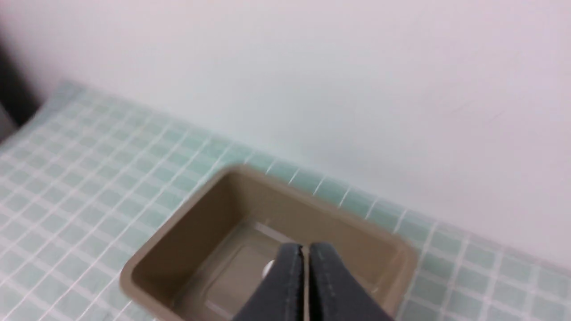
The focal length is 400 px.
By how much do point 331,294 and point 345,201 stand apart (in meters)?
0.580

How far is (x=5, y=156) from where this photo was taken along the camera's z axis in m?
0.845

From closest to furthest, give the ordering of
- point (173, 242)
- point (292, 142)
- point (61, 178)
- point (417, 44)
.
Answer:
point (417, 44) < point (173, 242) < point (292, 142) < point (61, 178)

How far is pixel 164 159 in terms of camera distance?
0.786 m

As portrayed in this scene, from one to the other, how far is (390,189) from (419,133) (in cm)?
13.6

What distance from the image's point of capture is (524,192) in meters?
0.496

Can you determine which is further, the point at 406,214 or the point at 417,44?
the point at 406,214

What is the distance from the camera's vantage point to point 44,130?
0.890 metres

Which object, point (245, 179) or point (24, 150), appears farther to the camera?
point (24, 150)

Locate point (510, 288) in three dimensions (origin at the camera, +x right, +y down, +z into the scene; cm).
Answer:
(28.8, 16.1, 54.1)

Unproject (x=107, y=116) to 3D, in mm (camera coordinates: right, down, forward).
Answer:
(-413, -113, 899)

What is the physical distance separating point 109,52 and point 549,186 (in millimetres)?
728

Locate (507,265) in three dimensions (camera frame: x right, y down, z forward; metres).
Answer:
(0.296, 0.135, 0.563)

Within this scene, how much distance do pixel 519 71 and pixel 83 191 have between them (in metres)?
0.718

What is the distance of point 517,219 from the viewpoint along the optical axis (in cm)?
53.6

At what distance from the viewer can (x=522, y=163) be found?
46.7 centimetres

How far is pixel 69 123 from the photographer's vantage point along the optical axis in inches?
35.30

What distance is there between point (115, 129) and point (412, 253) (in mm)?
671

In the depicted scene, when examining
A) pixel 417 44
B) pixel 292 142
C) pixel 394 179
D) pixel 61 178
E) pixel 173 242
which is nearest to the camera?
pixel 417 44

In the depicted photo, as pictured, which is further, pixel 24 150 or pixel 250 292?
pixel 24 150

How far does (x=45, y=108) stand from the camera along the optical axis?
945 millimetres

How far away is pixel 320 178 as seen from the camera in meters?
0.693

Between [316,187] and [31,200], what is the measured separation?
20.78 inches
